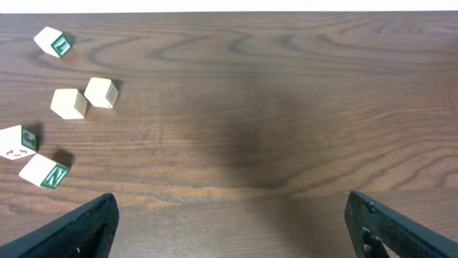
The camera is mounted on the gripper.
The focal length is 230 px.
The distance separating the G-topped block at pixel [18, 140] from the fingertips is 32.4 centimetres.
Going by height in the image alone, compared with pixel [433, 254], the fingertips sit higher.
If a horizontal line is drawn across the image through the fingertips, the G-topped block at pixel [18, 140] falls above it.
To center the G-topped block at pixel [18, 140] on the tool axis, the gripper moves 26.2 centimetres left and 6.2 centimetres down.
